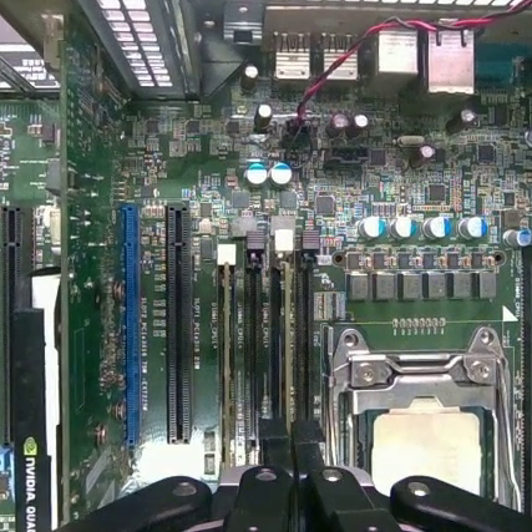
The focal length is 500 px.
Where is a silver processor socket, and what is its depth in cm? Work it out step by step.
Location: (427, 439)
Opposite edges: (325, 415), (511, 417)
Size in pixels = √((511 - 325)² + (417 - 415)²) = 186 px
Physical size ≈ 7.4 cm
Distance = focal length · physical size / size in pixels = 500 · 7.4 / 186 = 19.9 cm
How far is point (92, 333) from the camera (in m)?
0.142
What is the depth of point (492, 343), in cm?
19.9
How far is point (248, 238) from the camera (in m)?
0.177
